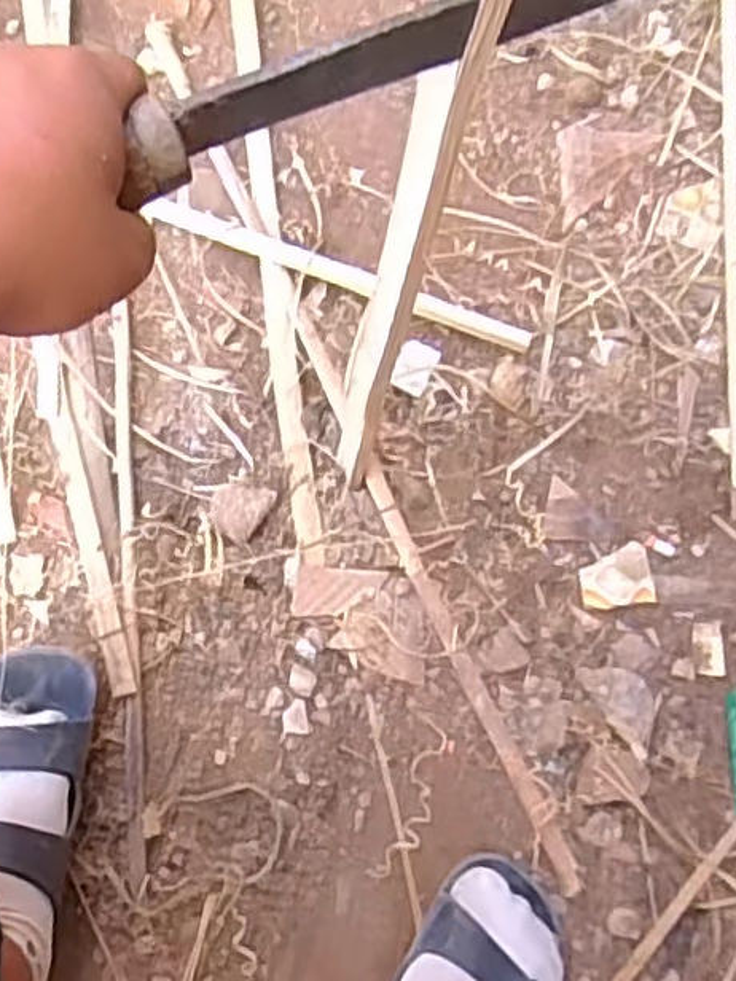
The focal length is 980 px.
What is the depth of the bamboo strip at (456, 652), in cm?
72.1
